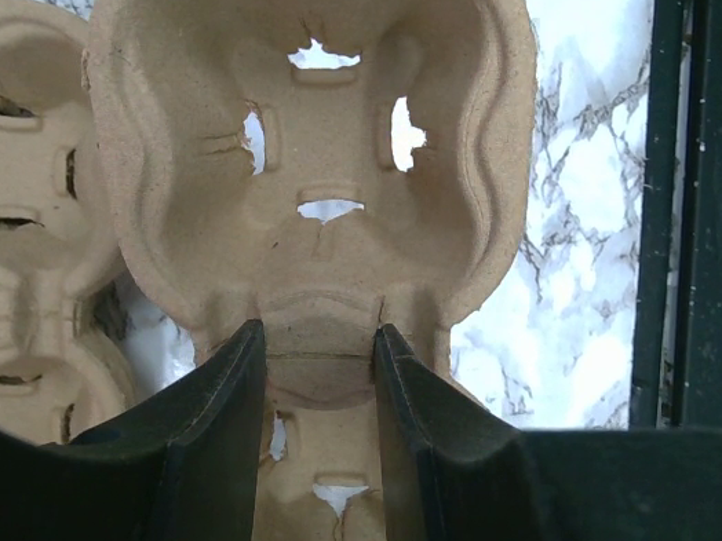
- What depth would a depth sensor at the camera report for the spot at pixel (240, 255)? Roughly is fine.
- 159 mm
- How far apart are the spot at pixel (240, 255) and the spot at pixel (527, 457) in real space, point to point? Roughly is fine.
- 131 mm
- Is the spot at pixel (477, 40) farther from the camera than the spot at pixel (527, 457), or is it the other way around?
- the spot at pixel (477, 40)
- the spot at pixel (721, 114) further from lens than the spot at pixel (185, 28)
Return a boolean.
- true
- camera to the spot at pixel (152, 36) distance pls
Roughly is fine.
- 127 mm
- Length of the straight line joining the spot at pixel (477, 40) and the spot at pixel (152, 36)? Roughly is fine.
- 77 mm
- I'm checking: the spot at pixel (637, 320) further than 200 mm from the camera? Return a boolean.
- true
